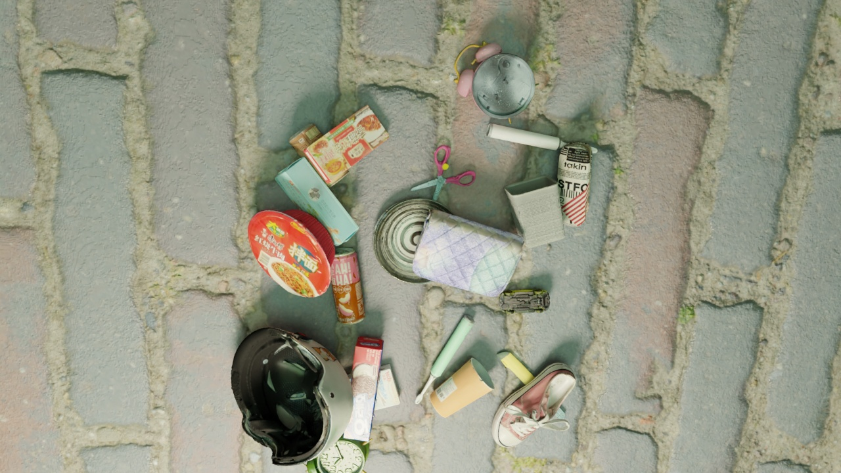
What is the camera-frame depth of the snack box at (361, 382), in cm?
122.8
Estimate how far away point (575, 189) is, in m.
1.14
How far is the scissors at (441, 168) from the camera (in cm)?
118.4
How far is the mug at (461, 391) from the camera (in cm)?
126.4
